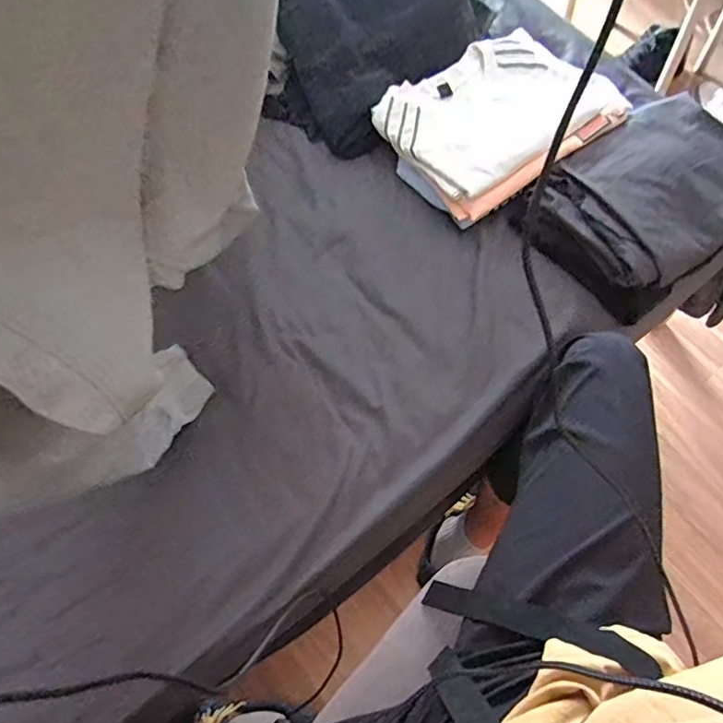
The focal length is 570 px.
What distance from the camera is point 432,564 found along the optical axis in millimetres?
997

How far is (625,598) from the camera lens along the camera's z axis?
0.529 metres

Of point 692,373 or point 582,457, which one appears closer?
point 582,457

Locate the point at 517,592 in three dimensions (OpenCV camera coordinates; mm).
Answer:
(159, 237, 540)

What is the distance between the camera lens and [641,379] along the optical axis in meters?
0.691

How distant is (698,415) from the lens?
3.878 feet

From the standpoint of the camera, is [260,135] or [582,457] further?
[260,135]

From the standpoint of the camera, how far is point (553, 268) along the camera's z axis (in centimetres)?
86.9

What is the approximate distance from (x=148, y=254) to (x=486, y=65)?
0.695 metres

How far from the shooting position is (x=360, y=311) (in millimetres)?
854

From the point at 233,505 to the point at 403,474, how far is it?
0.217 m

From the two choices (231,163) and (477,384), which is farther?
(477,384)

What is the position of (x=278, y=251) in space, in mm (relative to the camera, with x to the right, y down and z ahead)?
(-118, -155, 906)

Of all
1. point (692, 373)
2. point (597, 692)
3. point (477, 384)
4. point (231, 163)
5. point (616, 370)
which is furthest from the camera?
point (692, 373)

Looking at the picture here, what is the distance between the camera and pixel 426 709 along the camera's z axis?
1.562 feet

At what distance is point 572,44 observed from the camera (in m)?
1.101

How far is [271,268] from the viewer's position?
0.891 meters

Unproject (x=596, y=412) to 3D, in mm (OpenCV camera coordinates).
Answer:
(277, 62, 640)

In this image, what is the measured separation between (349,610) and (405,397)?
0.485 meters

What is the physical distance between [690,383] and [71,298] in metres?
1.216

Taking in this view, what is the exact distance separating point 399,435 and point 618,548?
1.007ft

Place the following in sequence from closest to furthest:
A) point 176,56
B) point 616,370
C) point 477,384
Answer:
point 176,56, point 616,370, point 477,384

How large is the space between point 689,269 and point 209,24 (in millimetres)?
708
